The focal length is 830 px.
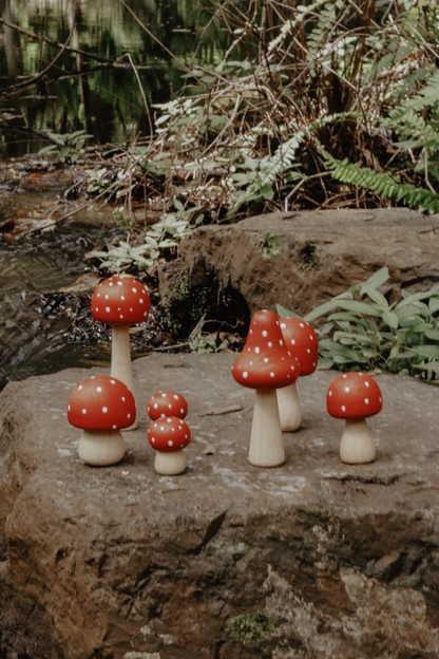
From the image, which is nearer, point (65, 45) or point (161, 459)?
point (161, 459)

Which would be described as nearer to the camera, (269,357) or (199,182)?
(269,357)

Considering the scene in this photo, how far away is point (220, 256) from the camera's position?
18.7 ft

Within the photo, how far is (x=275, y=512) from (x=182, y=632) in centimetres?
50

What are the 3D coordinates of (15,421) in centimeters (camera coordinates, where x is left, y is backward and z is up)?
(84, -341, -38)

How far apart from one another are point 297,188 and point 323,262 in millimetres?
1696

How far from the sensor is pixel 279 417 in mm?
2936

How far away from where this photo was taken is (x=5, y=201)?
9141 mm

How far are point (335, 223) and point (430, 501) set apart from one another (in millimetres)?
2902

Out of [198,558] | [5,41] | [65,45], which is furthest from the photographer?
[5,41]

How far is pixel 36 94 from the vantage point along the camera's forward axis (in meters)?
13.8

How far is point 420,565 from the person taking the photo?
2.80 metres

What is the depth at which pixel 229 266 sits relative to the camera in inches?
219

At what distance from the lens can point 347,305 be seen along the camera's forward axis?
425 cm

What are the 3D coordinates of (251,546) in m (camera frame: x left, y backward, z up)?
(-0.11, -2.73, -0.72)

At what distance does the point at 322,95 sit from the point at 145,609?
4.97m

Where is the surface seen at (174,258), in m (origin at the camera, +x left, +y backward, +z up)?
(0.37, -6.73, 0.58)

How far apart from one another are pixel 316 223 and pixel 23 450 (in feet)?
9.74

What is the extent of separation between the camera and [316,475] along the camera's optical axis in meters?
2.89

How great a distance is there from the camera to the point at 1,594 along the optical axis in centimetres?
311

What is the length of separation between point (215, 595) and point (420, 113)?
502 cm

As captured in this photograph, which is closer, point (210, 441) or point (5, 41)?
point (210, 441)

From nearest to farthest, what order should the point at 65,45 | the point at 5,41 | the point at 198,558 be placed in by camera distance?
1. the point at 198,558
2. the point at 65,45
3. the point at 5,41
